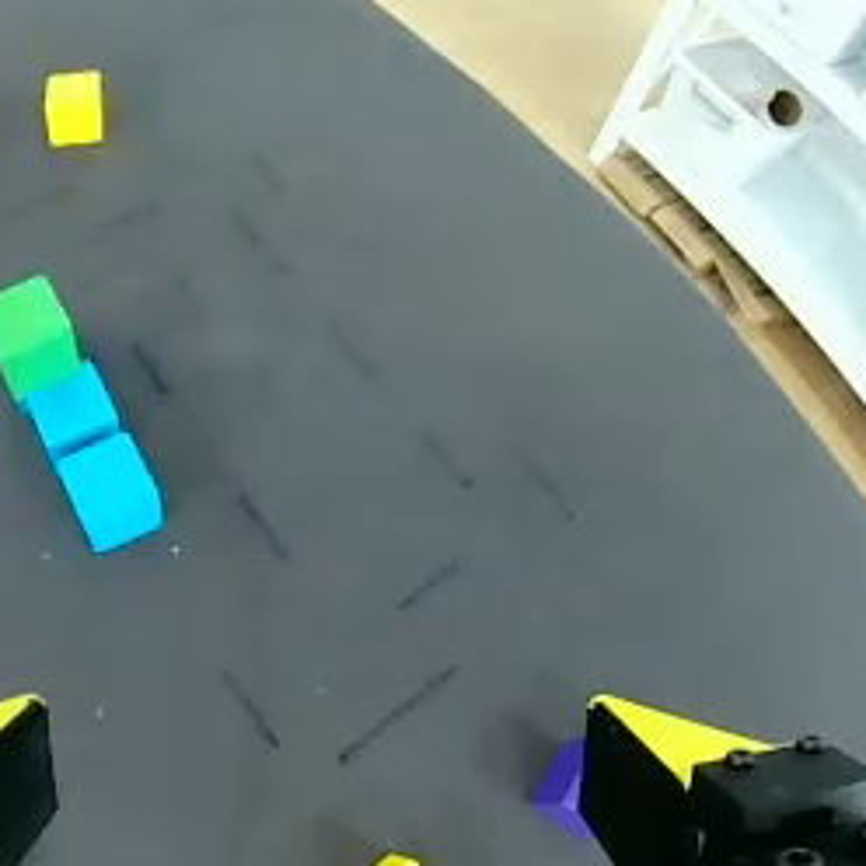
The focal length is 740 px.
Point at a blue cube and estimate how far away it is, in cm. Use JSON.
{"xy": [106, 476], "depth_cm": 25.9}
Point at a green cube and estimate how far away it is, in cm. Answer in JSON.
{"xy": [22, 319], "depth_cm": 24.9}
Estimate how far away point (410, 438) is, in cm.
32.0
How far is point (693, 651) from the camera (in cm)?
29.5
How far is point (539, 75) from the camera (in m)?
1.722
